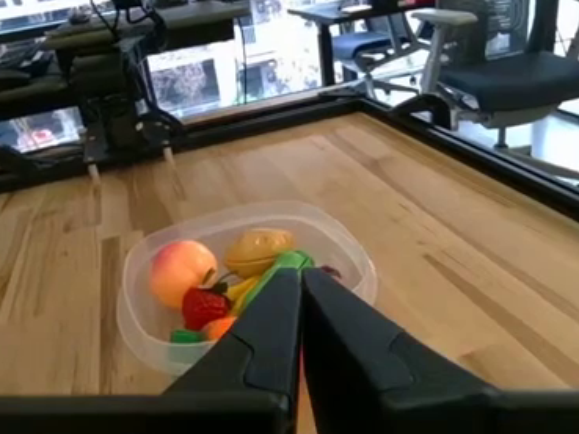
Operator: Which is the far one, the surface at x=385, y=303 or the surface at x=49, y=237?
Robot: surface at x=49, y=237
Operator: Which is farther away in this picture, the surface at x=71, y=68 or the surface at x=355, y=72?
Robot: surface at x=355, y=72
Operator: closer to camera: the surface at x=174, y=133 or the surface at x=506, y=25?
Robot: surface at x=174, y=133
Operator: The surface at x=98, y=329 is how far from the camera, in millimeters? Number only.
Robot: 401
